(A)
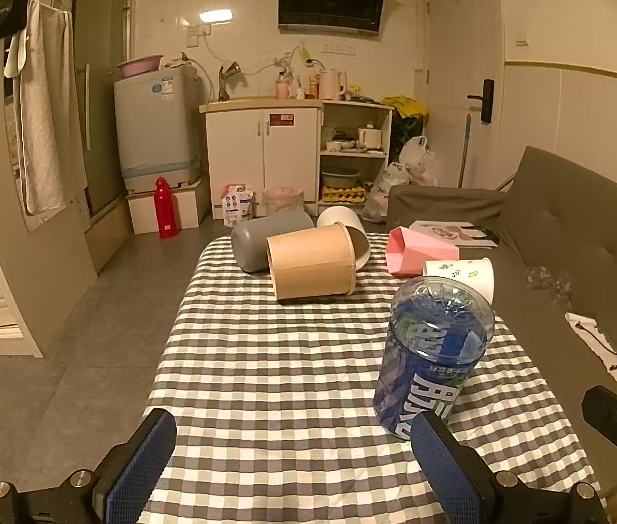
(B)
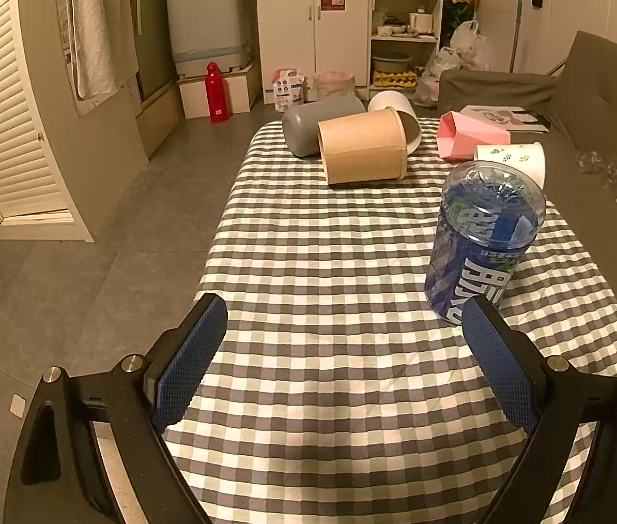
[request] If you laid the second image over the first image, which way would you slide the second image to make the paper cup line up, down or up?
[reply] down
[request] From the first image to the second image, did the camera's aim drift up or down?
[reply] down
